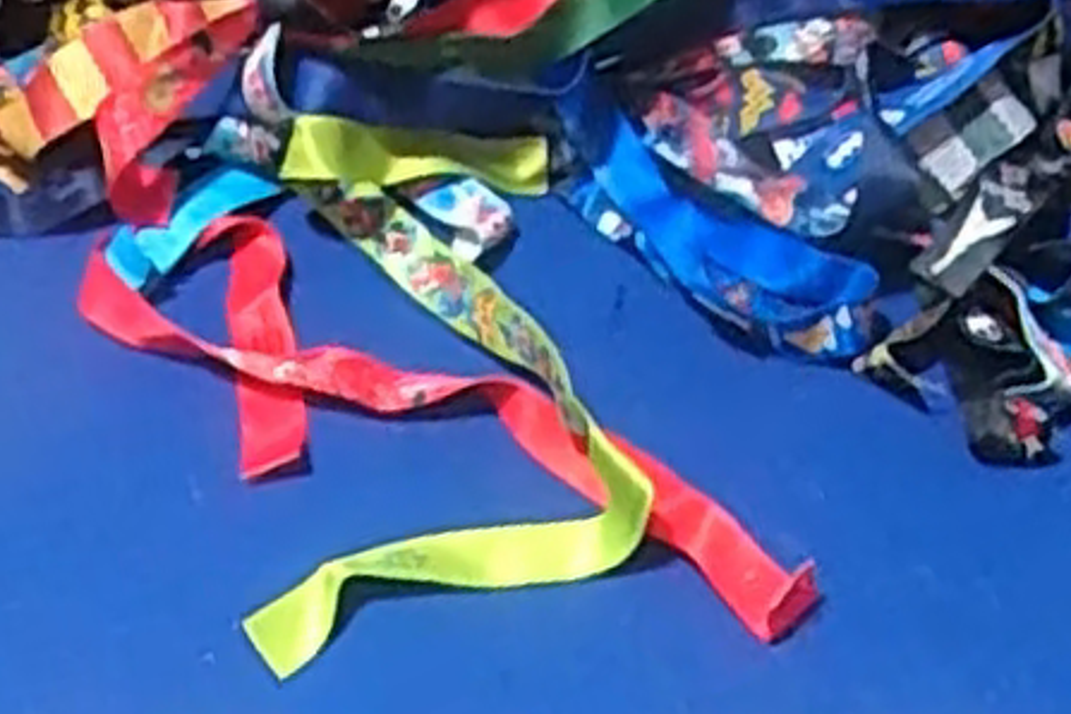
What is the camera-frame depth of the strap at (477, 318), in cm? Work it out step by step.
Edges: (299, 117), (299, 672)
Actual size parallel to the image plane ≈ 16.6 cm
Size in the image = 672 - 117 = 555 px
Focal length ≈ 1530 px
Distance from the camera = focal length * actual size / size in the image = 1530 * 16.6 / 555 = 45.8 cm
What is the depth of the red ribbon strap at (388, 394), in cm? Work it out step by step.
Edges: (197, 241), (807, 617)
Actual size parallel to the image plane ≈ 21.1 cm
Size in the image = sqrt((807 - 197)^2 + (617 - 241)^2) = 717 px
Distance from the camera = focal length * actual size / size in the image = 1530 * 21.1 / 717 = 45.0 cm
